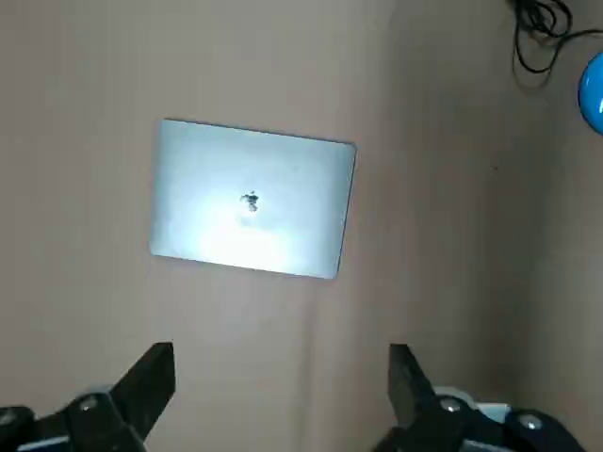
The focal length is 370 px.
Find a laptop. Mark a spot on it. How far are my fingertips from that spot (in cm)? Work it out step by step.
Where the fingertips would meet: pixel (283, 349), depth ≈ 15.6 cm
Laptop: pixel (284, 227), depth ≈ 58.4 cm
Ahead = object depth − fingertip depth = 58.4 − 15.6 = 42.8 cm
Right of the fingertips ≈ -2.2 cm
Down from the fingertips ≈ -5.7 cm
Distance = √(ahead² + right² + down²) = √(42.8² + (-2.2)² + (-5.7)²) = 43.2 cm
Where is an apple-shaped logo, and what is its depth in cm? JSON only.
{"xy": [250, 201], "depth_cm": 58.0}
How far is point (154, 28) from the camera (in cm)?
54.9
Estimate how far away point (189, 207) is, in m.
0.583
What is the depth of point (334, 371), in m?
0.615
